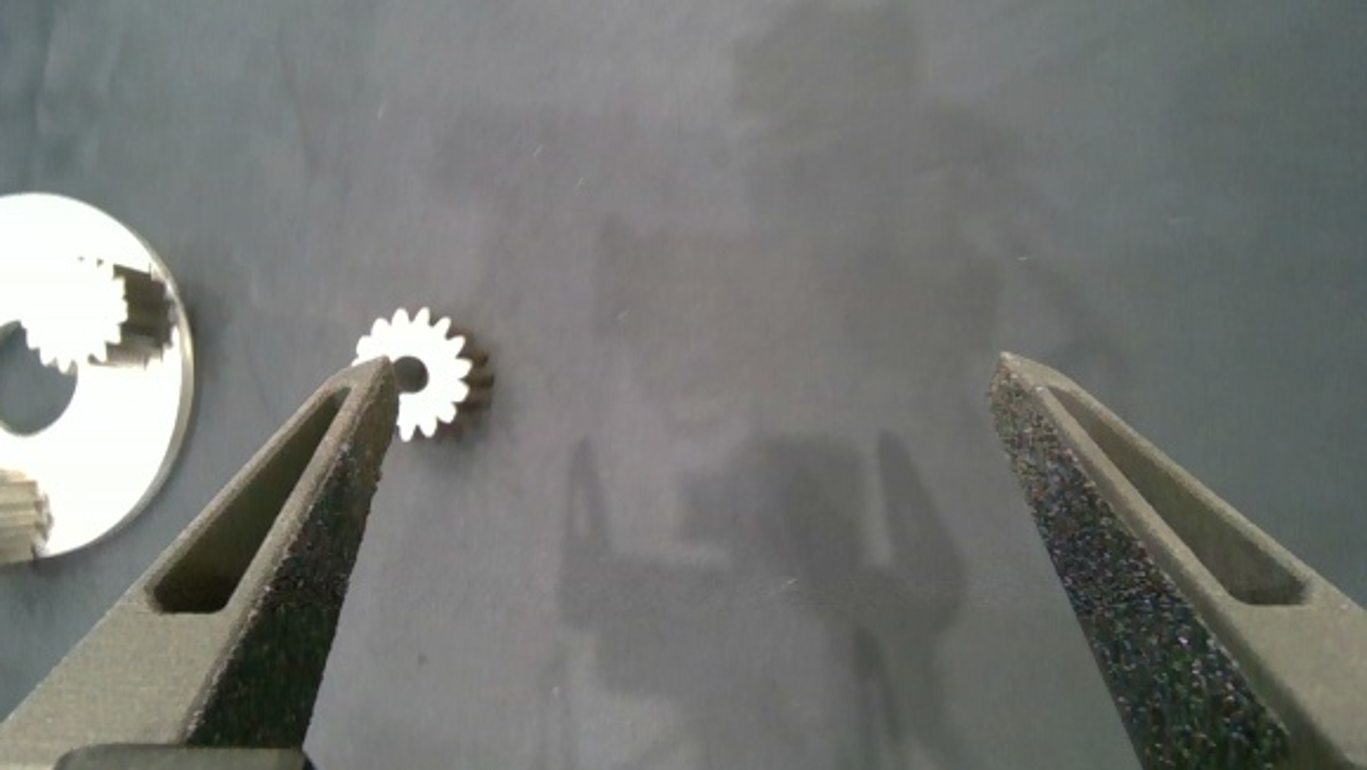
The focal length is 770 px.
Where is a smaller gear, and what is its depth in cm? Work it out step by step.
Pixel: (100, 305)
Endpoints: (91, 260), (100, 365)
Size in pixels = √((100 − 91)² + (365 − 260)²) = 105 px
Physical size ≈ 3.7 cm
Distance from the camera = focal length × physical size / size in pixels = 770 × 3.7 / 105 = 27.1 cm
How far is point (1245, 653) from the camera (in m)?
0.07
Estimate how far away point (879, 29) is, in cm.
25.5
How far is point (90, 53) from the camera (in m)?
0.31
